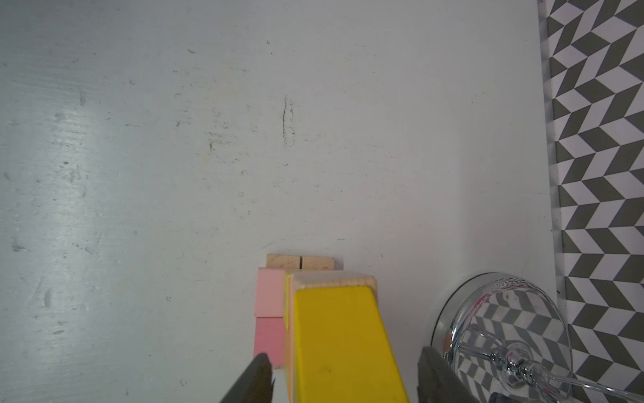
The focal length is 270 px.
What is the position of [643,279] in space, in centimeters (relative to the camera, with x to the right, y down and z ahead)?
(30.0, 6.7, 22.3)

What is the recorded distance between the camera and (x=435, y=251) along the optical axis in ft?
0.792

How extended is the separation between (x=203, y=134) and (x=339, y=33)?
0.152 m

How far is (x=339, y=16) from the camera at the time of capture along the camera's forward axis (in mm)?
261

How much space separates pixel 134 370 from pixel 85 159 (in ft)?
0.460

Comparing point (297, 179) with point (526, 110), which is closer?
point (297, 179)

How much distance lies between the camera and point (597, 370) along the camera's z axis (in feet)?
0.824

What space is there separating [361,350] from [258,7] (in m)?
0.267

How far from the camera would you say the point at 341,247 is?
224 millimetres

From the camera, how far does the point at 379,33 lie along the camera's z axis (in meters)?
0.268

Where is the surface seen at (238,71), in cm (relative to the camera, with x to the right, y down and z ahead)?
(-6.8, -10.0, 23.2)

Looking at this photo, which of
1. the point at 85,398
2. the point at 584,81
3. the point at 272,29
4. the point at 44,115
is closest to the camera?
the point at 85,398

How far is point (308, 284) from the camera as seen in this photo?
98 mm

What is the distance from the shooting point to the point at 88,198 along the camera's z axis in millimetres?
193

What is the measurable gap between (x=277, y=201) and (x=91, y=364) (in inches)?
6.25

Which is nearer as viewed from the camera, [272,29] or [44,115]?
[44,115]

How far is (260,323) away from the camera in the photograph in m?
0.175

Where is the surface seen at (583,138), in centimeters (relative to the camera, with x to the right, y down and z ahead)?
(28.6, -6.5, 27.8)

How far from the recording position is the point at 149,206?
20.0 cm

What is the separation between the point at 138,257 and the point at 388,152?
8.50 inches

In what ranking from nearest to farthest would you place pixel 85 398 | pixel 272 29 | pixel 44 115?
1. pixel 85 398
2. pixel 44 115
3. pixel 272 29

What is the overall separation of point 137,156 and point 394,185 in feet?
0.681

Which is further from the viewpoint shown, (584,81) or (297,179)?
(584,81)
